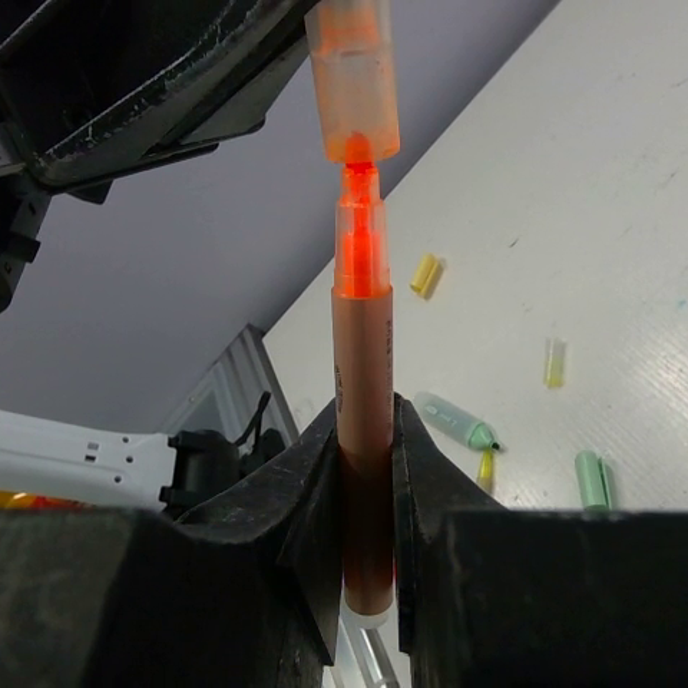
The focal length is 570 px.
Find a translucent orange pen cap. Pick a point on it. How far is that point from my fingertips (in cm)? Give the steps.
Where the fingertips would meet: pixel (370, 411), depth ≈ 14.9 cm
Translucent orange pen cap: pixel (349, 35), depth ≈ 7.9 cm
Forward = object depth − fingertip depth = 7.9 − 14.9 = -7.0 cm
Right of the fingertips ≈ -0.1 cm
Down from the fingertips ≈ -6.2 cm
Distance = √(forward² + right² + down²) = √((-7.0)² + (-0.1)² + (-6.2)²) = 9.4 cm
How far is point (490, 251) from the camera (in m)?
0.559
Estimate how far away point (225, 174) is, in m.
0.662
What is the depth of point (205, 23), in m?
0.088
